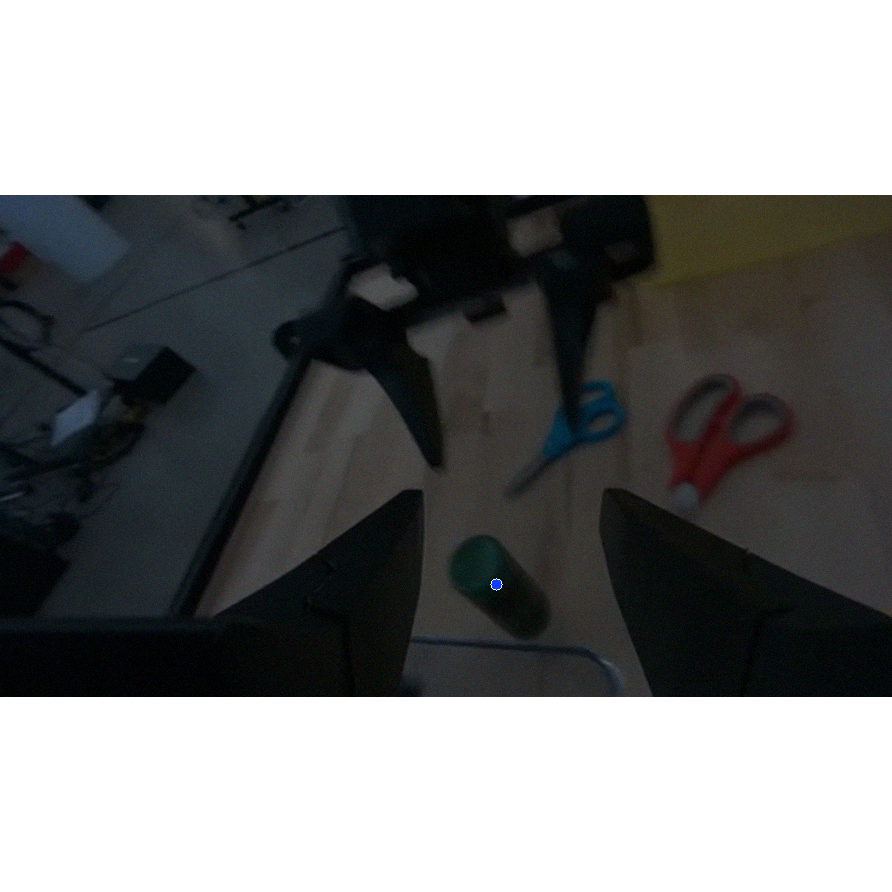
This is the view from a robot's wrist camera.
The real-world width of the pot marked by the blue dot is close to 3 cm.
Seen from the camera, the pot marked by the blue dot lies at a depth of 25 cm.
